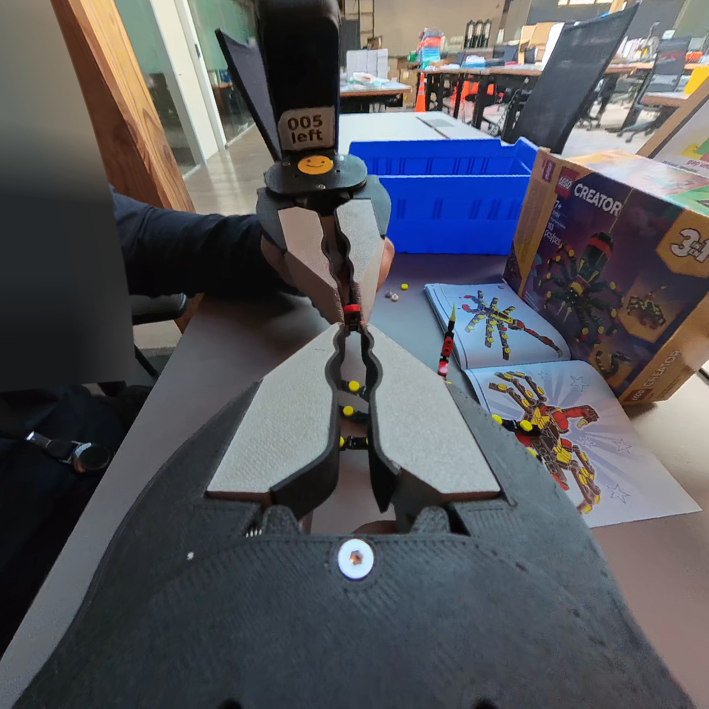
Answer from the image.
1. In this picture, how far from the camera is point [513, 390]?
It's 24.5 cm away.
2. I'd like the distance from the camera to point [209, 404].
Roughly 25.4 cm from the viewpoint.
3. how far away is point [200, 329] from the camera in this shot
Its depth is about 32.5 cm.
